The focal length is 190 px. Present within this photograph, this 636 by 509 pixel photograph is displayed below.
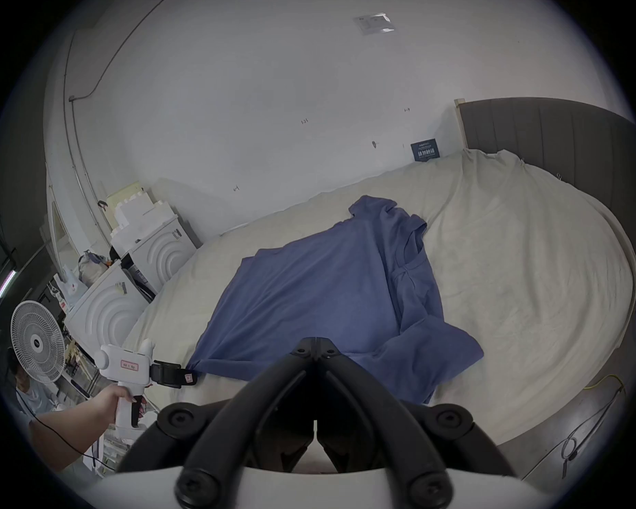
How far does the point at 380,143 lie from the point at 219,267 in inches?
43.91

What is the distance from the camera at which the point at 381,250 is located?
0.423m

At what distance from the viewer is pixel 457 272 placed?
297 mm

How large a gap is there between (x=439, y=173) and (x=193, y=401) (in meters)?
1.103

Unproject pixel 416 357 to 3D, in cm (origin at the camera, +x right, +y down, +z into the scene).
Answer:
(12.1, 12.6, 19.8)

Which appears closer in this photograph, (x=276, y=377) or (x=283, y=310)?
(x=276, y=377)

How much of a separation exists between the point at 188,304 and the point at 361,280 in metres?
0.643

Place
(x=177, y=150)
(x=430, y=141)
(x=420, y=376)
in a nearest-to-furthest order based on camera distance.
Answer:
1. (x=420, y=376)
2. (x=430, y=141)
3. (x=177, y=150)

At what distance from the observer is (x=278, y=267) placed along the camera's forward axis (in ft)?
1.869

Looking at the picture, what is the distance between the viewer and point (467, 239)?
1.121 feet

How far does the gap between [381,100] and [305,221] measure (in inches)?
34.49

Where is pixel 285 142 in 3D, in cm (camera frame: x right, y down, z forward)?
(-20.1, -70.2, 107.8)

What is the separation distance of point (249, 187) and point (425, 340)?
135.7 cm

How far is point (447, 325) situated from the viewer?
21.5cm

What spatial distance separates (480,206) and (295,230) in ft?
2.112

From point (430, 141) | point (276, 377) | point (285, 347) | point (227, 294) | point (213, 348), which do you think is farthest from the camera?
point (430, 141)

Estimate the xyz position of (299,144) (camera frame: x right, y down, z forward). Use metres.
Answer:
(-0.112, -0.682, 1.080)

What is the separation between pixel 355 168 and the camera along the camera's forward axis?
1.124 m

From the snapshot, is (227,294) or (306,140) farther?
(306,140)

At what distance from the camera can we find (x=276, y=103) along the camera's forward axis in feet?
3.092

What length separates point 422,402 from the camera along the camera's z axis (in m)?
0.160

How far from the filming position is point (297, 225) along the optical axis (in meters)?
0.808

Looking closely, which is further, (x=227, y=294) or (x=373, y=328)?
(x=227, y=294)
